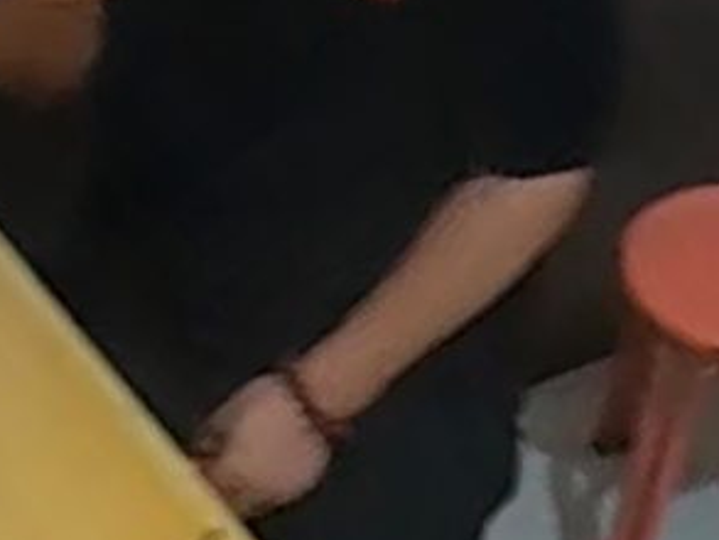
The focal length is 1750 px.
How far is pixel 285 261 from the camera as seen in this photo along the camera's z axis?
160.5cm

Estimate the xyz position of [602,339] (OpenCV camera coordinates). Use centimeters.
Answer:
(29.4, 8.5, 214.0)

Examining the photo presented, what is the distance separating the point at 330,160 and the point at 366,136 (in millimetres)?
41

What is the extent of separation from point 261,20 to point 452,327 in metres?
0.282

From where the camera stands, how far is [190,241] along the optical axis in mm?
1563

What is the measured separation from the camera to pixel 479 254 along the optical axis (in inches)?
52.26

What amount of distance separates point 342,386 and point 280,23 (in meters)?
0.289

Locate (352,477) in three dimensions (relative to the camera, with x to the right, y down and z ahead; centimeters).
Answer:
(-0.6, 16.5, 139.1)

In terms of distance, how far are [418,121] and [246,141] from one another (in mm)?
150

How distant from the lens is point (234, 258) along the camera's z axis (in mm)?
1588

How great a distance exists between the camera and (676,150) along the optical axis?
2.112 m

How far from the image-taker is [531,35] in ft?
4.797

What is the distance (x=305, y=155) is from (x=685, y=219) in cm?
43.8

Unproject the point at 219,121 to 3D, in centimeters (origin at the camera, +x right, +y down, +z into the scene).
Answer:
(-11.6, -12.3, 144.4)

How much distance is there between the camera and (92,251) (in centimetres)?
155.3

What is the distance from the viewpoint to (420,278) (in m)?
1.320

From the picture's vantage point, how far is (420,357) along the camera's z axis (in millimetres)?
1355
